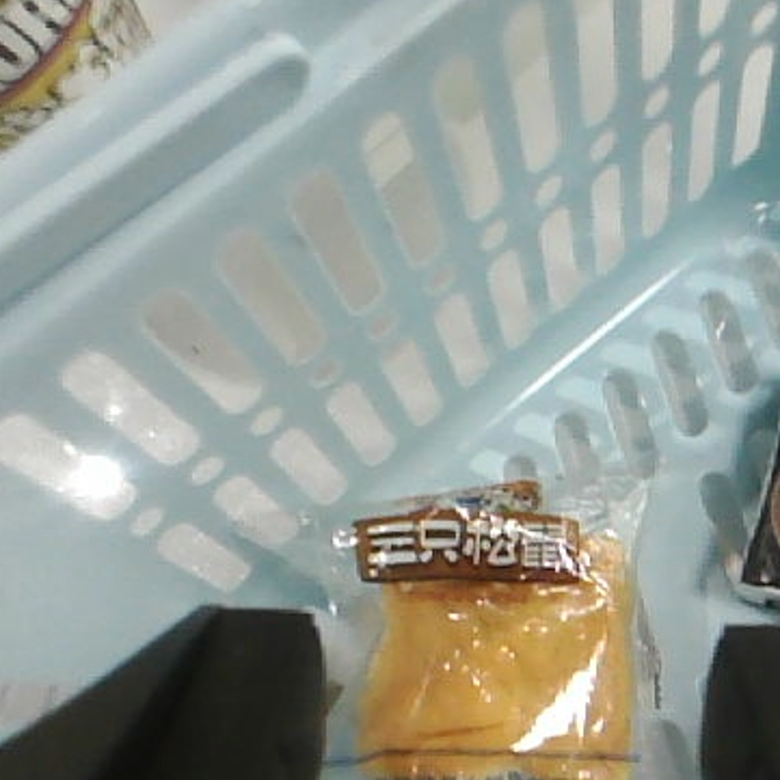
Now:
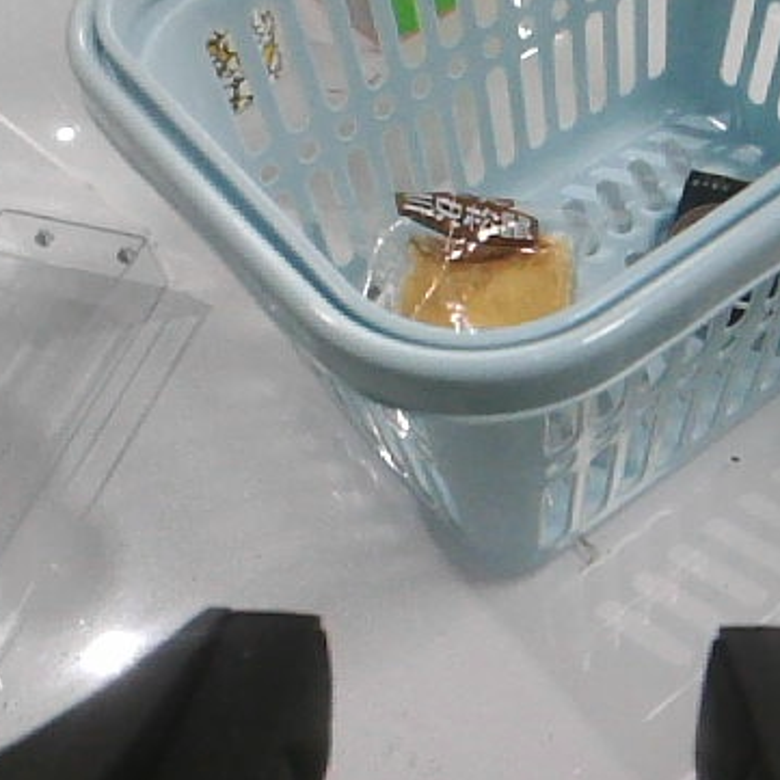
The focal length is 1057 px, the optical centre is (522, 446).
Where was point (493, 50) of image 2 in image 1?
[497, 237]
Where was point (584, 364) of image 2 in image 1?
out of view
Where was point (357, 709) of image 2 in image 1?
out of view
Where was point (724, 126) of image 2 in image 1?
out of view
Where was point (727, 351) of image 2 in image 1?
out of view
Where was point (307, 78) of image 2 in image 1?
[185, 404]
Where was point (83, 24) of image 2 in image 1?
out of view
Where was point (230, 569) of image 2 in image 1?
out of view
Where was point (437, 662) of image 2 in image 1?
out of view
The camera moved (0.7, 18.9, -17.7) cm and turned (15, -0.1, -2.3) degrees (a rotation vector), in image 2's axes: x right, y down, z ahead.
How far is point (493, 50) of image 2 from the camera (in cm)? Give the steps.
In image 1: (497, 237)
Lens distortion: small
Without the rotation = (497, 237) rotated by (-15, 0.1, 2.3) degrees = (502, 516)
Parallax in y = 516 - 50 = 466 px
Pixels from centre = 516 - 446 = 70 px
Depth = (focal length * move down - pixels from centre * move ahead) / parallax = (1057 * 18.9 - 70 * (-17.7)) / 466 = (19977.3 - (-1239)) / 466 = 21216.3 / 466 = 45.5 cm
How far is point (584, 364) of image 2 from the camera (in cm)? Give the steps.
In image 1: out of view, so can't triangulate
Depth by eye ≈ 25.4 cm
